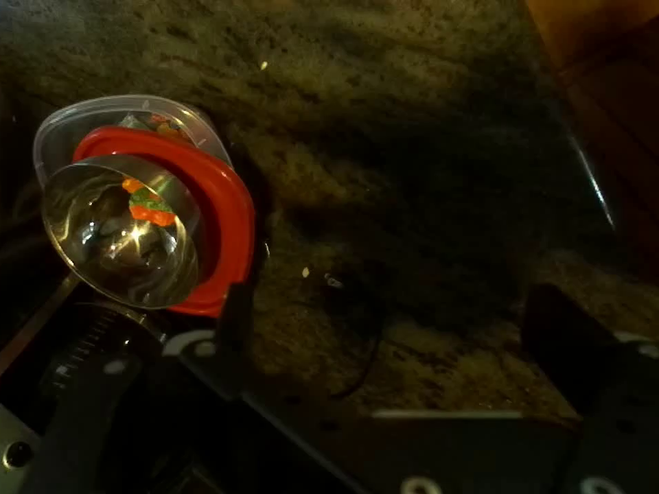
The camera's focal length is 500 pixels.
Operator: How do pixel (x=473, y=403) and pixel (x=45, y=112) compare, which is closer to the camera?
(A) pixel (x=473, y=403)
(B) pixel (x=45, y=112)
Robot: (B) pixel (x=45, y=112)
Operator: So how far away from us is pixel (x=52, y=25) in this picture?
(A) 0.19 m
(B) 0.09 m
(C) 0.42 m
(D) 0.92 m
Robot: (C) 0.42 m
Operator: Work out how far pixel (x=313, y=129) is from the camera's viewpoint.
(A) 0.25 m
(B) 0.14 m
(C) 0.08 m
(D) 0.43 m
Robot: (D) 0.43 m
